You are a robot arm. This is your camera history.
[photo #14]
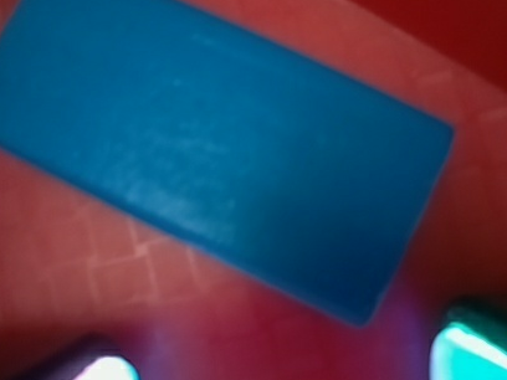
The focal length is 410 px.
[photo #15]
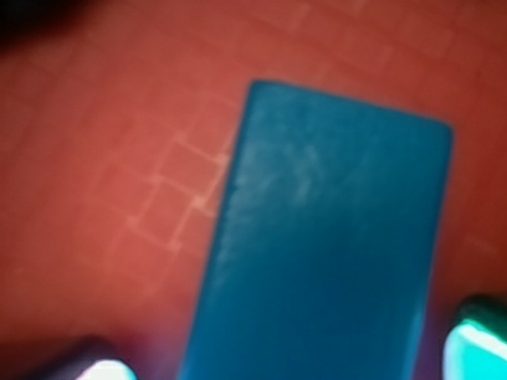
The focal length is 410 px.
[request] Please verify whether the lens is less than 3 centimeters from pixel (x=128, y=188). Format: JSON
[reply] {"estimate": false}
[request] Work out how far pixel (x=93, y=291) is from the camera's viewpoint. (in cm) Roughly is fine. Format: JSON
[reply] {"estimate_cm": 7}
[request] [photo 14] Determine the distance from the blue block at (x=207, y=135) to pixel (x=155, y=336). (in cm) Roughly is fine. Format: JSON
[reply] {"estimate_cm": 4}
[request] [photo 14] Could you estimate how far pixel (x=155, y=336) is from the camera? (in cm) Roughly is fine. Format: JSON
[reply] {"estimate_cm": 8}
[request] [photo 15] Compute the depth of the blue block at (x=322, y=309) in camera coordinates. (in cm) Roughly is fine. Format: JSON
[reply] {"estimate_cm": 7}
